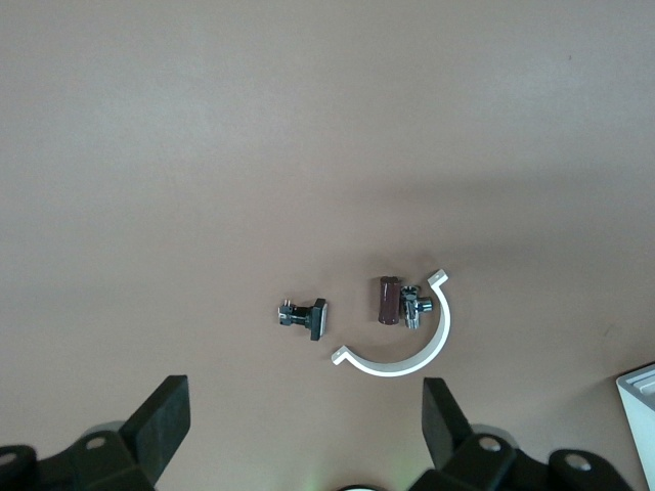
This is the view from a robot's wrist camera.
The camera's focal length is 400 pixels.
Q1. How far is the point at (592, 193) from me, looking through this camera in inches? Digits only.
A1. 20.7

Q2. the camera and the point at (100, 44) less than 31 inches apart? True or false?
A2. True

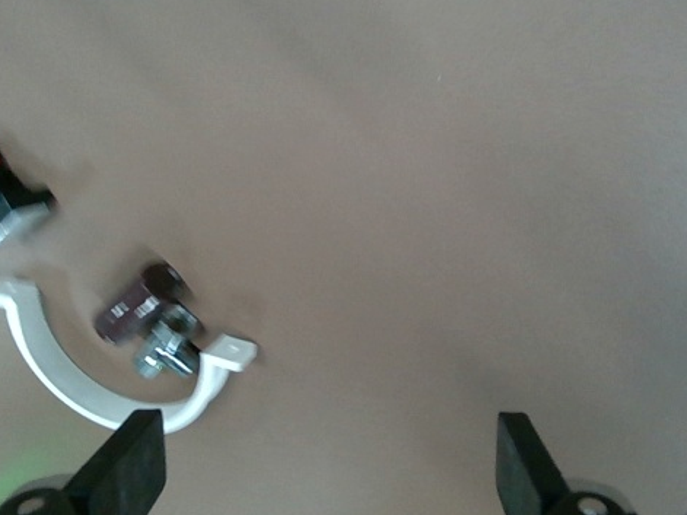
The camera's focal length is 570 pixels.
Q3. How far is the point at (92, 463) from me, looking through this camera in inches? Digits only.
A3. 4.9

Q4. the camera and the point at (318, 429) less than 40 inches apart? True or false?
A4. True

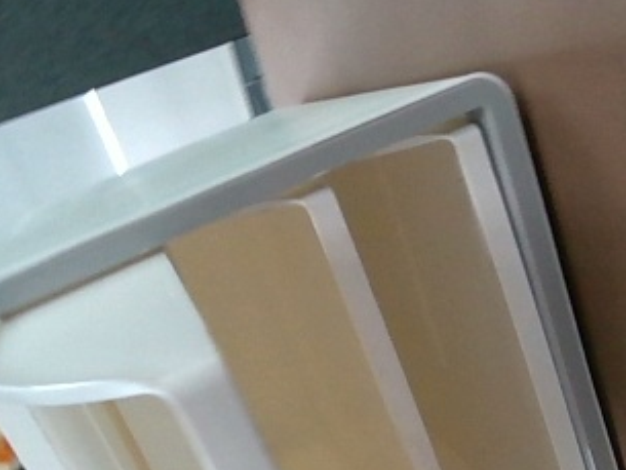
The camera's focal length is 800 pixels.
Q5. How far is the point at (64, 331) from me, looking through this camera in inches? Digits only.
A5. 10.1

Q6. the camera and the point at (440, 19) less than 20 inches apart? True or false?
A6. True

